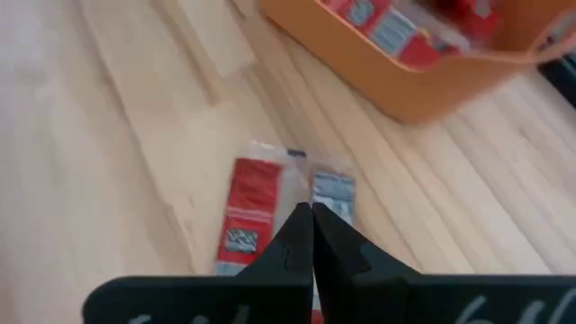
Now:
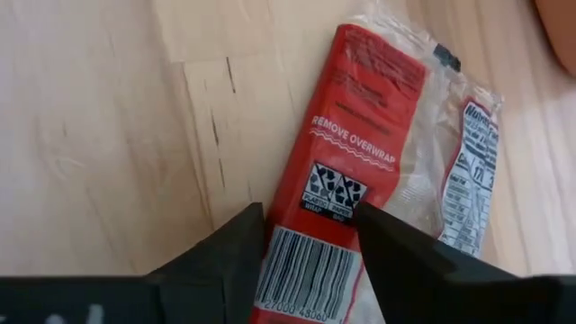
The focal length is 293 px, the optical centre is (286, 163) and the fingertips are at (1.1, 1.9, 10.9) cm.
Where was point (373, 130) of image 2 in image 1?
[257, 204]
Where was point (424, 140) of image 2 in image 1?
[287, 201]
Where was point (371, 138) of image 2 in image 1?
[256, 209]
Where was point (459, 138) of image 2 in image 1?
[311, 192]
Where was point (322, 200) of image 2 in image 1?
[237, 245]
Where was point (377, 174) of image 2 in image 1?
[262, 225]
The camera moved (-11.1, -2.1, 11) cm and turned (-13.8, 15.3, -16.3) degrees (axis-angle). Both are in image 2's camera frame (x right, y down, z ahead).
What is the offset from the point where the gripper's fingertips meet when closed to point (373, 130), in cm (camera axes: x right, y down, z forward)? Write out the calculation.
In image 1: (257, 204)
Lens distortion: small
Corrected for the turn = (257, 204) rotated by (13.8, -15.3, 16.3) degrees = (174, 112)
Parallax in x = 174 - 373 = -199 px
Pixels from centre = 174 - 286 = -112 px
Depth = (focal length * move right - pixels from centre * move ahead) / parallax = (293 * (-11.1) - (-112) * 11) / (-199) = (-3252.3 - (-1232)) / (-199) = -2020.3 / (-199) = 10.2 cm
Right of the camera = (x - centre x) * depth / focal length = (373 - 286) * 10.2 / 293 = 3.0 cm
Down from the camera = (y - centre y) * depth / focal length = (130 - 163) * 10.2 / 293 = -1.1 cm
Offset = (right, down, depth) - fingertips = (3.0, -1.1, 10.2) - (1.1, 1.9, 10.9) = (1.9, -3.0, -0.7) cm
Would the fingertips close on that exact spot? no
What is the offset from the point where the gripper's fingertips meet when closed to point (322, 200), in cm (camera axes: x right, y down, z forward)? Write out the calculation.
In image 1: (237, 245)
Lens distortion: small
Corrected for the turn = (237, 245) rotated by (13.8, -15.3, 16.3) degrees = (142, 148)
Parallax in x = 142 - 322 = -180 px
Pixels from centre = 142 - 286 = -144 px
Depth = (focal length * move right - pixels from centre * move ahead) / parallax = (293 * (-11.1) - (-144) * 11) / (-180) = (-3252.3 - (-1584)) / (-180) = -1668.3 / (-180) = 9.3 cm
Right of the camera = (x - centre x) * depth / focal length = (322 - 286) * 9.3 / 293 = 1.1 cm
Down from the camera = (y - centre y) * depth / focal length = (200 - 163) * 9.3 / 293 = 1.2 cm
Offset = (right, down, depth) - fingertips = (1.1, 1.2, 9.3) - (1.1, 1.9, 10.9) = (0.0, -0.7, -1.6) cm
Would the fingertips close on that exact spot? maybe
